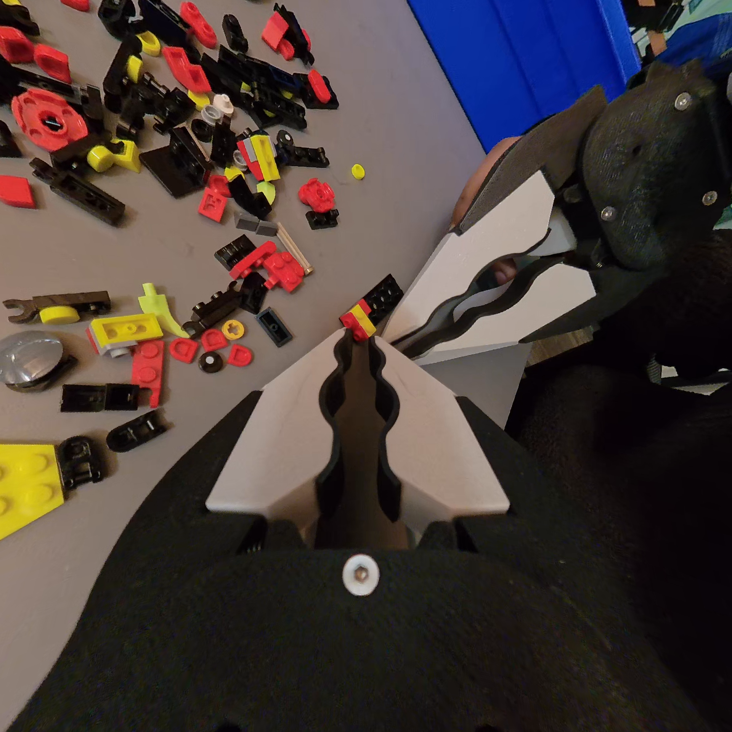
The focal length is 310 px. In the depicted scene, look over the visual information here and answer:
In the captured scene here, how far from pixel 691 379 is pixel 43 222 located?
0.458m

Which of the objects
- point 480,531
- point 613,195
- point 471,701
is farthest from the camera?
point 613,195

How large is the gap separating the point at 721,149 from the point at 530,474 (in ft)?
0.525

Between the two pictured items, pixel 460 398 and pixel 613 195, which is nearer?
pixel 460 398

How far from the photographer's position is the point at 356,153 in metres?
0.183

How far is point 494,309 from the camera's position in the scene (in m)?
0.149

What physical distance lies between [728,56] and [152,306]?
228 mm

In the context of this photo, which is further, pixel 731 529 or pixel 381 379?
pixel 731 529

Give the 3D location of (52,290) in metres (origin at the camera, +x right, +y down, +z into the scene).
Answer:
(-0.093, -0.022, 0.091)

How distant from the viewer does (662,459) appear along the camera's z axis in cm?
18.6

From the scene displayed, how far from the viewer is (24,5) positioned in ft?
0.323

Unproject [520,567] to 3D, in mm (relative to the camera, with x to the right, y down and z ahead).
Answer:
(28, 36, 55)

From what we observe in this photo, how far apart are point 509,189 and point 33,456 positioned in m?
0.183

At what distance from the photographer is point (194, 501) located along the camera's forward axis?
6.5cm

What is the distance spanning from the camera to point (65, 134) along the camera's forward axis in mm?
95

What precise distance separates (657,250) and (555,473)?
0.133 meters

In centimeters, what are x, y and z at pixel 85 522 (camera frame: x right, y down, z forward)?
(-7.9, 4.4, 8.7)

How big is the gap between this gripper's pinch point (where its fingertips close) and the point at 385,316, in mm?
26

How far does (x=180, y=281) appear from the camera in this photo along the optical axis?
0.113 m

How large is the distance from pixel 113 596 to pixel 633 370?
404 mm

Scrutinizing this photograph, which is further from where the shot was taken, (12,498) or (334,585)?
(12,498)

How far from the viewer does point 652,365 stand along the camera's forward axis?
30.0 centimetres

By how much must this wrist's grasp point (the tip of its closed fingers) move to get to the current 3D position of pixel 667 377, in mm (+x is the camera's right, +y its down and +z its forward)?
(300, 26, 153)

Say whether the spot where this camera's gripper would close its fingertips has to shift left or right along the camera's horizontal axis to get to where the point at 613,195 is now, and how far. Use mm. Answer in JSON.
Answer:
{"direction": "right", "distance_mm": 103}

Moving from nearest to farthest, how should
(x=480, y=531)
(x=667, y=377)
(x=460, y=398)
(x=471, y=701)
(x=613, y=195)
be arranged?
(x=471, y=701), (x=480, y=531), (x=460, y=398), (x=613, y=195), (x=667, y=377)

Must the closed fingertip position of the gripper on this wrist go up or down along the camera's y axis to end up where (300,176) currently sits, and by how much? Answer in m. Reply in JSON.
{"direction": "up", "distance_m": 0.081}

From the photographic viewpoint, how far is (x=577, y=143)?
12.4cm
